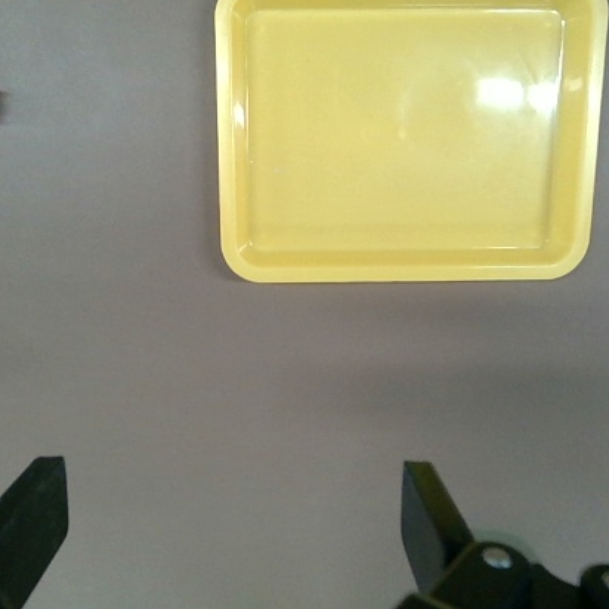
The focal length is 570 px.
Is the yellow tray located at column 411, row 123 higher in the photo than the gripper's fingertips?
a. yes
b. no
a.
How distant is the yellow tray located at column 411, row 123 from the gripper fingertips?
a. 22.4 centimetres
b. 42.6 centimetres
b.
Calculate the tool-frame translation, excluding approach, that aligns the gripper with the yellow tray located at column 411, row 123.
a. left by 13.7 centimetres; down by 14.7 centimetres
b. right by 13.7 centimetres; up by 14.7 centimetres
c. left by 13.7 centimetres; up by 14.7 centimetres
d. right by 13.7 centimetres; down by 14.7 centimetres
b.
